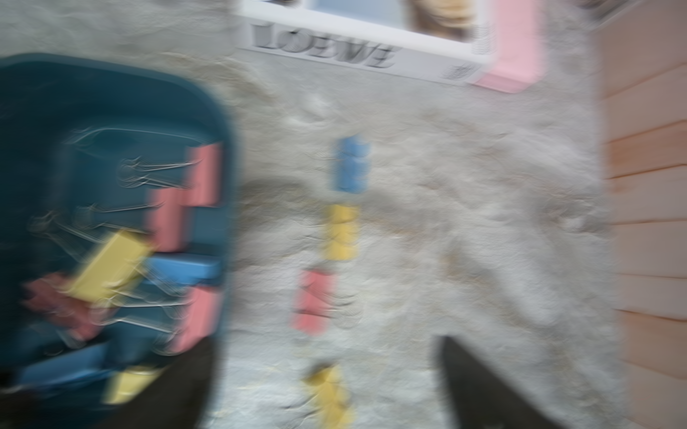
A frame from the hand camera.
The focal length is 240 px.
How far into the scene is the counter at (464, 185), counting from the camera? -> 29.1 centimetres
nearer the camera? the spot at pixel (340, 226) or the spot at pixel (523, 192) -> the spot at pixel (340, 226)
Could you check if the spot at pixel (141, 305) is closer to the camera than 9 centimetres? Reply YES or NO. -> NO
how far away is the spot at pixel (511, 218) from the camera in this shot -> 30.1 centimetres
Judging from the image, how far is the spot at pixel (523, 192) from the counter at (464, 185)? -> 9.0 centimetres
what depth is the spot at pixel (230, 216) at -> 16.6 centimetres
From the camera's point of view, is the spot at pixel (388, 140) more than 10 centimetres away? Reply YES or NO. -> YES
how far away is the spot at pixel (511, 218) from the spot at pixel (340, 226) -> 23.0 centimetres
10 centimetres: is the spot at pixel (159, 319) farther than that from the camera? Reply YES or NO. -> YES
